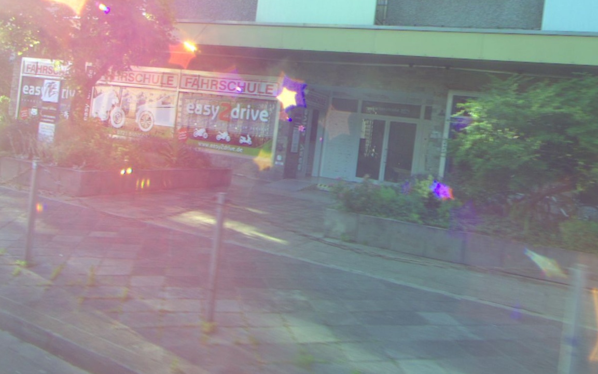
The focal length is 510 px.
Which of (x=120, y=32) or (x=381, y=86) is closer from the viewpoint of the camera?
(x=120, y=32)

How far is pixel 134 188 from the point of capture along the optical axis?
390 inches

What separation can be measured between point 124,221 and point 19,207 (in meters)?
1.55

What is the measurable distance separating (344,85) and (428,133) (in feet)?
11.5

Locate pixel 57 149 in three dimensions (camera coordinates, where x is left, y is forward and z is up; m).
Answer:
(4.17, 9.24, 0.63)

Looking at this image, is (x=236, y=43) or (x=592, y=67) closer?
(x=592, y=67)

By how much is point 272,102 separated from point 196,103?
2.79 meters

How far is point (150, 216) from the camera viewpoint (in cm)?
793

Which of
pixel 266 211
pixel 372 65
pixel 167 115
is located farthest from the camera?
pixel 167 115

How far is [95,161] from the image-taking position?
31.0 ft

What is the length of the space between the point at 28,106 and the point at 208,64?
842cm

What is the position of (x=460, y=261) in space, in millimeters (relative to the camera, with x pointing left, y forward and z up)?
(-2140, 6662, -935)

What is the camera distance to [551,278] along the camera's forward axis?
617 cm

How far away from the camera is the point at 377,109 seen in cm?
1632

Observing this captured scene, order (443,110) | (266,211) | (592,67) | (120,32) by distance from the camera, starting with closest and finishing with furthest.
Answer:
(266,211)
(592,67)
(120,32)
(443,110)

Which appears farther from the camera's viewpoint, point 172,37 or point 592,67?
point 172,37

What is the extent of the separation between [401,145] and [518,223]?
30.9ft

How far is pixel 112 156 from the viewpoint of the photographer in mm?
10350

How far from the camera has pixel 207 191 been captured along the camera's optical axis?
11.2 m

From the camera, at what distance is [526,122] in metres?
6.63

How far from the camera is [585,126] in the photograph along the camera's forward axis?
20.5 ft

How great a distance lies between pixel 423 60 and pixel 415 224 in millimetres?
6140

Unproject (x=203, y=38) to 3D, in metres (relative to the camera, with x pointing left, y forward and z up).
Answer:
(2.62, 14.18, 3.96)
